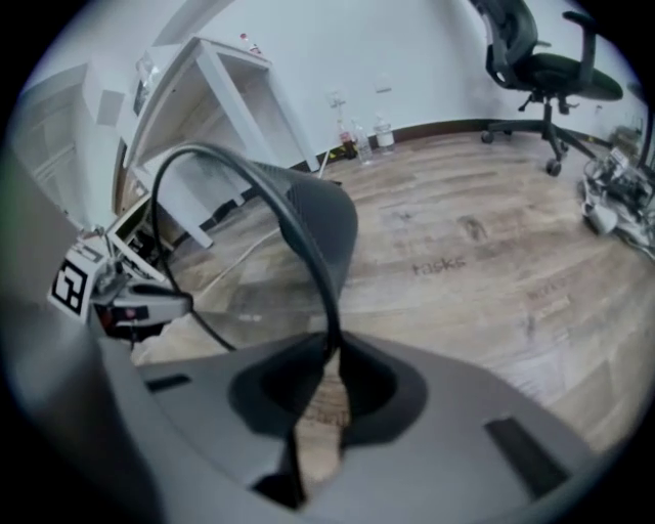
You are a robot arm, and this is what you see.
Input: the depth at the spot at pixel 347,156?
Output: ~85.2 cm.
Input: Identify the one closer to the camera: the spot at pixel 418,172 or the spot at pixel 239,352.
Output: The spot at pixel 239,352.
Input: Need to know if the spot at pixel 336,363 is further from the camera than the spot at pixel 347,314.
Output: Nope.
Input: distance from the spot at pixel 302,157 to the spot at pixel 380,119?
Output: ~56.4 cm.
